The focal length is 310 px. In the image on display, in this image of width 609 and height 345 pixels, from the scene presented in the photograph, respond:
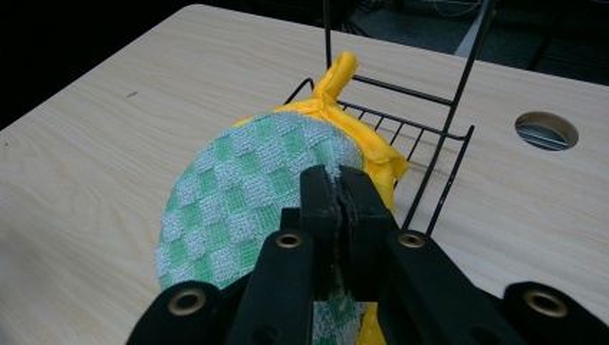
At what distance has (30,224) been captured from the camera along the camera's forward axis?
0.29 metres

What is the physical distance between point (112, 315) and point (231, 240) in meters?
0.18

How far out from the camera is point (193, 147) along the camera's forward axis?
32.6 cm

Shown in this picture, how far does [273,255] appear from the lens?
0.218 ft

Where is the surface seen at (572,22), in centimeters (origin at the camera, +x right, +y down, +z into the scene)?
(120.8, -67.4, 139.8)

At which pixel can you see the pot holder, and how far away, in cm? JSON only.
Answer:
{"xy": [252, 194], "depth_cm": 12.6}

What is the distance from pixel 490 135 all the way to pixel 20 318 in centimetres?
42.0

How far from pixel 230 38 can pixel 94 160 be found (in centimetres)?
24.5

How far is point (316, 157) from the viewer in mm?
120

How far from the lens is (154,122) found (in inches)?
14.08

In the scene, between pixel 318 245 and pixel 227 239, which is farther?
pixel 227 239

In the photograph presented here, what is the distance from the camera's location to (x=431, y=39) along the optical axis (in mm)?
1465

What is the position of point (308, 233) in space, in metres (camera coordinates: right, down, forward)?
(0.001, 0.014, 0.073)

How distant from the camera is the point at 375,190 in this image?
0.09 meters

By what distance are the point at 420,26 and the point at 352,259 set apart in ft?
5.71

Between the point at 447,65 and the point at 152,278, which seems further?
the point at 447,65

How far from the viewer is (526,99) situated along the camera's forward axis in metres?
0.31

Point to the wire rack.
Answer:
[441,135]

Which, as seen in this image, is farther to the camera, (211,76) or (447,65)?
(211,76)
